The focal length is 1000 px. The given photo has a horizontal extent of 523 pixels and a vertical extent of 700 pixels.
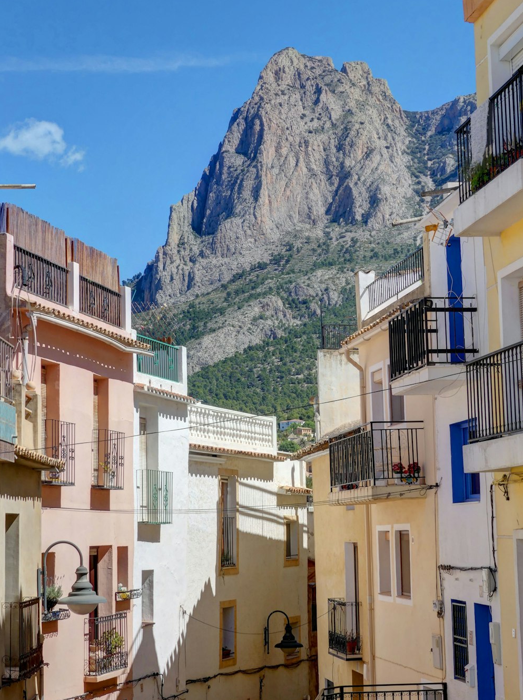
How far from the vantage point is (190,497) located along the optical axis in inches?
1039

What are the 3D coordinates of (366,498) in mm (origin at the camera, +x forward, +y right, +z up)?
(19422, 2041, -2892)

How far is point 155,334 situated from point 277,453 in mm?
6805

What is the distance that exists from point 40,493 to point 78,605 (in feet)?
7.12

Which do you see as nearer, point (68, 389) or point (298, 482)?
point (68, 389)

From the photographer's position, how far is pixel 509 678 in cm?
1231

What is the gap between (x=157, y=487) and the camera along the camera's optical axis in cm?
2397

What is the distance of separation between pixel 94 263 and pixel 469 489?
10.2 meters

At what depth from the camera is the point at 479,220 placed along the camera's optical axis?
12378 millimetres

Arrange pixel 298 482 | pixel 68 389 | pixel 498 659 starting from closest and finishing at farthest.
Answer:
pixel 498 659 → pixel 68 389 → pixel 298 482

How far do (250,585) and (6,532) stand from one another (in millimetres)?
14606

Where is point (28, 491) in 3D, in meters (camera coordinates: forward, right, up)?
(16.17, -3.78, -2.29)

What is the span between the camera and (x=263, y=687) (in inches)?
1156

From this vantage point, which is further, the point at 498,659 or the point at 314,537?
the point at 314,537

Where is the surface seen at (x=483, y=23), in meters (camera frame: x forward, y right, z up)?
(13.70, 3.04, 4.48)

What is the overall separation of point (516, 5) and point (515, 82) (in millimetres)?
1365

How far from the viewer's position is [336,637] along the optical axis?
23.0 meters

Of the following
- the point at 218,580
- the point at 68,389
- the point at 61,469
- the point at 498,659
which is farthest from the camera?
the point at 218,580

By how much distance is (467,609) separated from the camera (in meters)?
16.5

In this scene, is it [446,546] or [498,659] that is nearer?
[498,659]

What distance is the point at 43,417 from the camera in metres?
19.6

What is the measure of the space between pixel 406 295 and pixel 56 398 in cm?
729

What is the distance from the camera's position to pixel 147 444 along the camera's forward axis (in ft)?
80.2
